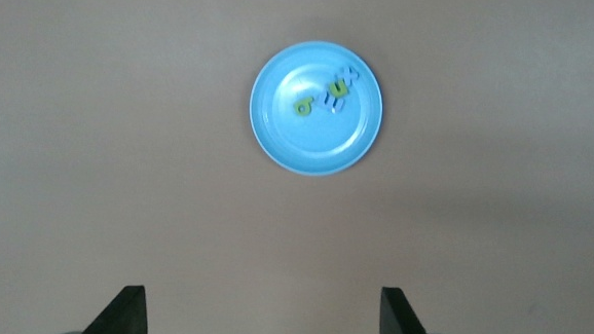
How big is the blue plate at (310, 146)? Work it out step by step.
Physical size ≈ 20.1 cm
Edge pixels: (316, 41), (316, 175)
Apparent size = 175 - 41 = 134 px
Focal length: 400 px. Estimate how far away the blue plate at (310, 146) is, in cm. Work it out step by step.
Distance = focal length × physical size / apparent size = 400 × 20.1 / 134 = 60.0 cm
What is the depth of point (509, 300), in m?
0.637
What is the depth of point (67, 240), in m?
0.723
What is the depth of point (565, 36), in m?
0.560
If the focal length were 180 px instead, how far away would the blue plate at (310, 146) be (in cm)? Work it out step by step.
Distance = focal length × physical size / apparent size = 180 × 20.1 / 134 = 27.0 cm
